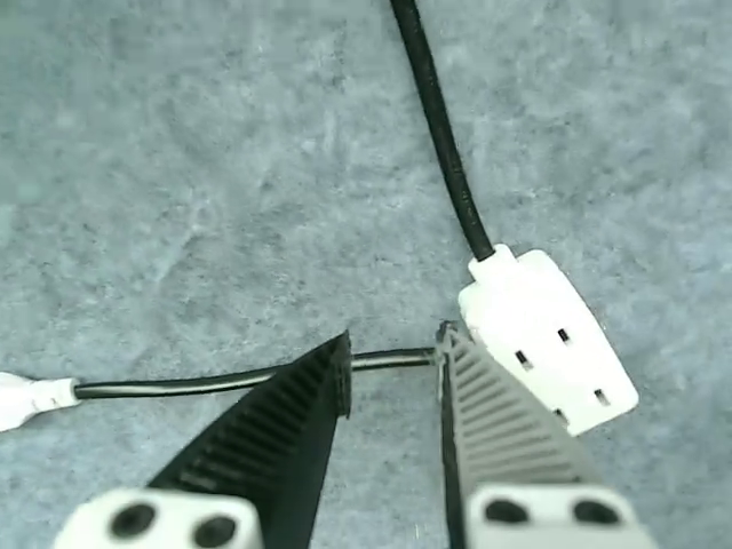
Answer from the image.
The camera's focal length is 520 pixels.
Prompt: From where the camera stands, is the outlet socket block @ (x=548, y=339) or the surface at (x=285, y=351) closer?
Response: the outlet socket block @ (x=548, y=339)

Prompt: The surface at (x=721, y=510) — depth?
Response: 18.1cm

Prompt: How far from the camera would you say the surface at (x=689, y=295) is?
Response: 14.2cm

